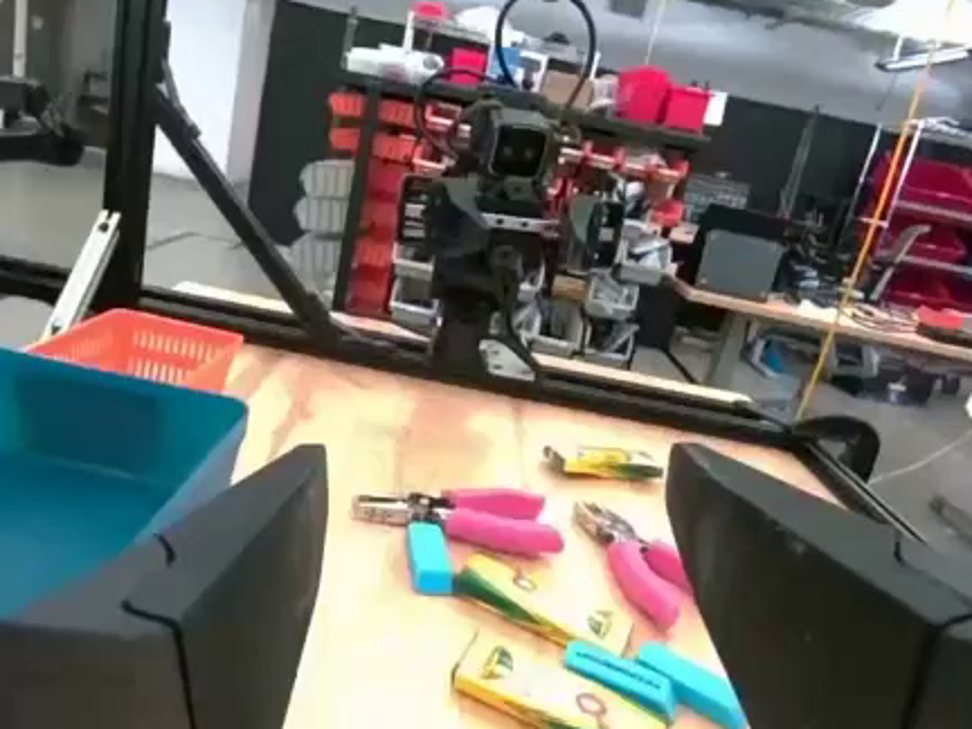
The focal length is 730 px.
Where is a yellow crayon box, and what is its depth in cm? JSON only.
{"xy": [516, 592], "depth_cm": 40.5}
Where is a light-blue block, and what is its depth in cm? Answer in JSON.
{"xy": [430, 568], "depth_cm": 41.9}
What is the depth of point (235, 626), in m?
0.069
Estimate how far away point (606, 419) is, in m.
0.743
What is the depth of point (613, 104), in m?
2.357
